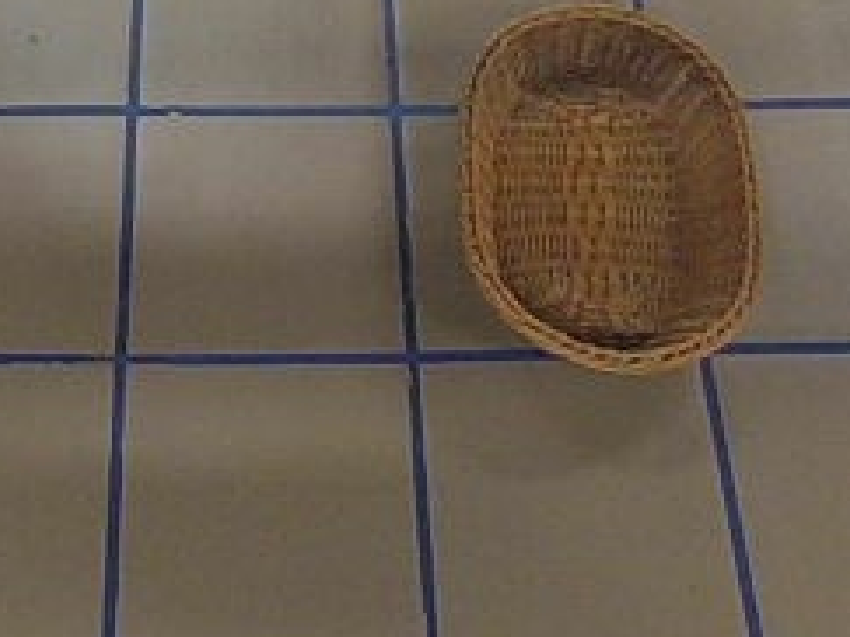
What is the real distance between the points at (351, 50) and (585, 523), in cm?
47.4
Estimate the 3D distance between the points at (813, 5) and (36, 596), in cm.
88.4
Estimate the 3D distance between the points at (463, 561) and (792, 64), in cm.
56.5
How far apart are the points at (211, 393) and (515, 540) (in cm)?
26.4
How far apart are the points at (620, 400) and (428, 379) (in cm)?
15.5
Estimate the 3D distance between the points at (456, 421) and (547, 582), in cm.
13.9
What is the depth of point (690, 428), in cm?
102.8
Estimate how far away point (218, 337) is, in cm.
107.1
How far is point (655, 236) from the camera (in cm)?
109.7
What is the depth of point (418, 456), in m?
1.023
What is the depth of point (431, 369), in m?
1.058
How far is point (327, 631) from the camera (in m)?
0.957
